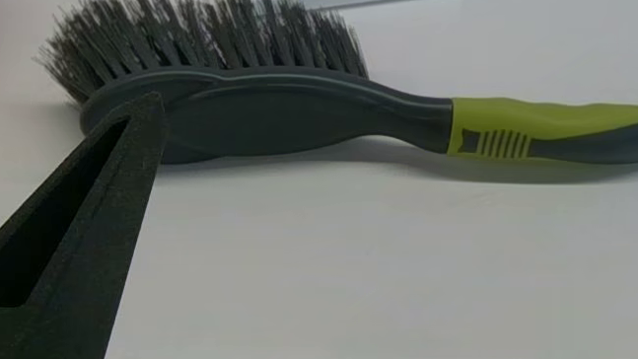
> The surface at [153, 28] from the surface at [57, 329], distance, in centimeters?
~22.4 centimeters.
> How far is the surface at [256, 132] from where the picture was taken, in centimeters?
~28.3 centimeters.
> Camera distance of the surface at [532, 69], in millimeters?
~339 millimeters.
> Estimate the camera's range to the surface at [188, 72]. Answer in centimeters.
~26.4 centimeters.
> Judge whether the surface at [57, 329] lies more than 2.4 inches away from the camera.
Yes.
